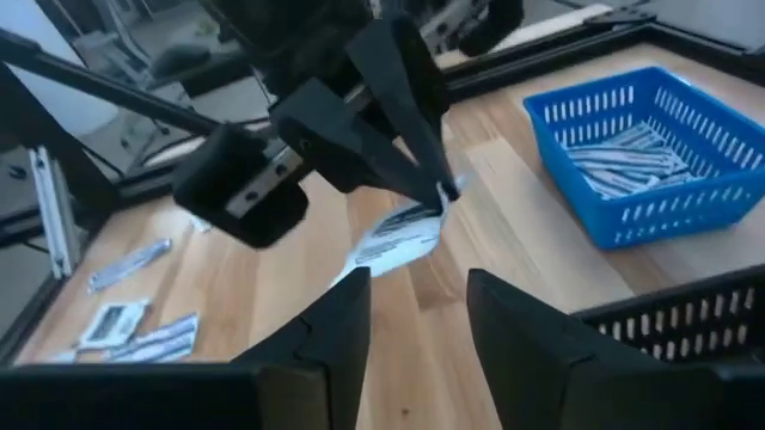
**How far ahead of your fingertips is the blue-striped packet at (123,268), counting only the way the gripper faces? Tell me briefly.**
Looks like 10.6 inches.

**Lateral offset, tool tip to the small packet at (112,326)? Tell me briefly.**
10.0 inches left, approximately.

**What's the along-axis gap between the gripper tips and the small packet at (112,326)? Tell me briefly.**
7.5 inches along the approach axis.

**How far in front of the tool tip does the black basket at (695,323) sit along the approach axis, ignoring sideways offset? Tell me briefly.**
Around 2.4 inches to go.

**If the end effector should aim straight at the black basket at (695,323), what in-plane move is needed? Tell me briefly.**
Shift 5.5 inches right and 2.3 inches down.

**in gripper-cam coordinates, is the small packet at (112,326) an up move or a down move? Use a full sentence.**
Shift down, then it points at the small packet at (112,326).

**what's the side-to-side gap from the fingers to the blue-striped packet at (123,268)
Tell me briefly.**
Roughly 11.4 inches left for the blue-striped packet at (123,268).

